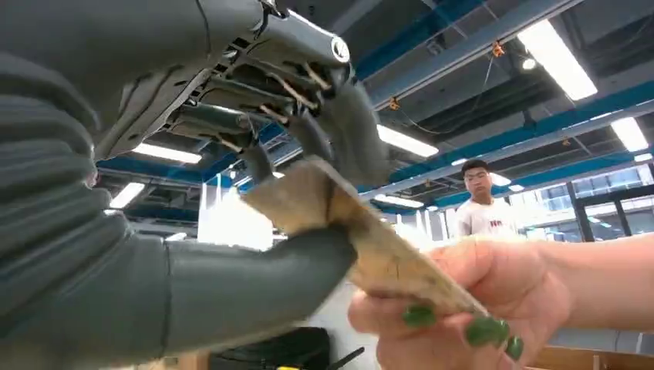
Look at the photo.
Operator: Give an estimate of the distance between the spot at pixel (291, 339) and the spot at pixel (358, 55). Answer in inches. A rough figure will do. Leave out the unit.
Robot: 96
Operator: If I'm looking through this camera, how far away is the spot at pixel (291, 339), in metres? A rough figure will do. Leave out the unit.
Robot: 0.70
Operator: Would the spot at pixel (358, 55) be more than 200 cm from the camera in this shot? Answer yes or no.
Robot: yes
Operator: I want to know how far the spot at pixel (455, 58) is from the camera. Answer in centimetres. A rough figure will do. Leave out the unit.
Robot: 229
